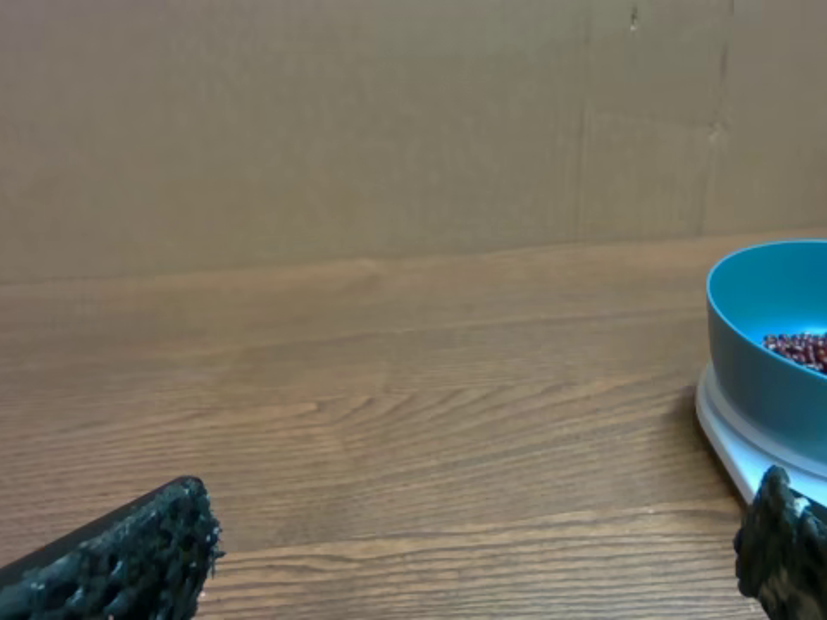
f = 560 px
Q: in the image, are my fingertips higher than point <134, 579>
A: Yes.
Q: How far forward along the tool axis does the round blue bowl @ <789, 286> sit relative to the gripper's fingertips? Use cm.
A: 26.9 centimetres from the fingertips.
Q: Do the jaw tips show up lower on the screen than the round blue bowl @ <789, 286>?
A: Yes.
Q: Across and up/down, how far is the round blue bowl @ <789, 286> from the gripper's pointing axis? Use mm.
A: Go 201 millimetres right and 75 millimetres down.
